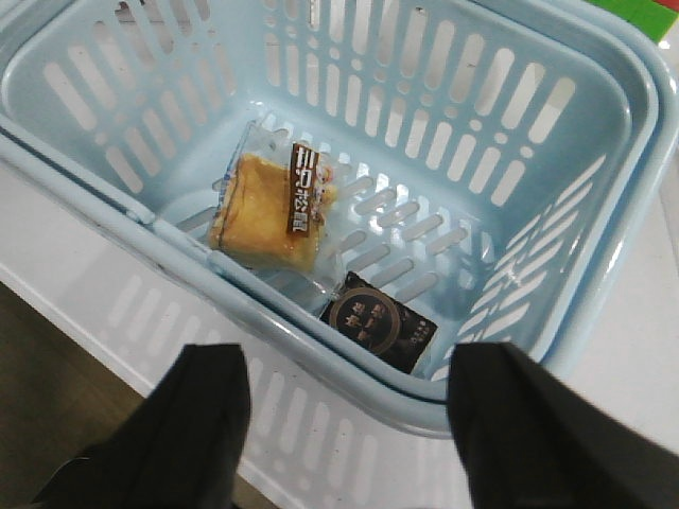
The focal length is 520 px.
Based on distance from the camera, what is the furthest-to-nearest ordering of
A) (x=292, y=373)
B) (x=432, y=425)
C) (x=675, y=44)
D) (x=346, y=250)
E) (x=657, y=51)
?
(x=675, y=44) → (x=346, y=250) → (x=292, y=373) → (x=657, y=51) → (x=432, y=425)

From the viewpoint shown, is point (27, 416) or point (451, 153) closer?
point (451, 153)

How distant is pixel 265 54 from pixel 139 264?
0.635 feet

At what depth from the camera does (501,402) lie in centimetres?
9.1

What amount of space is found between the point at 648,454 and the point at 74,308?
0.40 metres

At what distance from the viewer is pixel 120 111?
1.144ft

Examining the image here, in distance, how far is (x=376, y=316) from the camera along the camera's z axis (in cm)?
34.7

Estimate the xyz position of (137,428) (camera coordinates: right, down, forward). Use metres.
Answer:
(-0.032, 0.030, 0.086)

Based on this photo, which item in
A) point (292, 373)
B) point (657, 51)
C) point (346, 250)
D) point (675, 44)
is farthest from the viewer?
point (675, 44)

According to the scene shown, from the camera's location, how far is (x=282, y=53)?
409 millimetres

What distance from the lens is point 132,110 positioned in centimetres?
35.6

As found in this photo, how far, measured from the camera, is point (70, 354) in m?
1.19

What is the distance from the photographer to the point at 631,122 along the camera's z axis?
0.847 feet

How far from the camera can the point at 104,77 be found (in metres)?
0.33

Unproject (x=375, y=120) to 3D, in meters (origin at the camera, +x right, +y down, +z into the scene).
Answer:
(0.030, -0.096, 0.410)

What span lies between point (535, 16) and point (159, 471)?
28.4 cm

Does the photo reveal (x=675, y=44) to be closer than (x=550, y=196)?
No

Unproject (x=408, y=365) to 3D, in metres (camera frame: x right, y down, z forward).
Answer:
(0.047, 0.079, 0.336)

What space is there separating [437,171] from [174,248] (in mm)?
255

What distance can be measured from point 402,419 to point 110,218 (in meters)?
0.14

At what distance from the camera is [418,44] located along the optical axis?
0.33 m

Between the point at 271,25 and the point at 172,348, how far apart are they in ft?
0.82

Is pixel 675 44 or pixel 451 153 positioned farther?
pixel 675 44
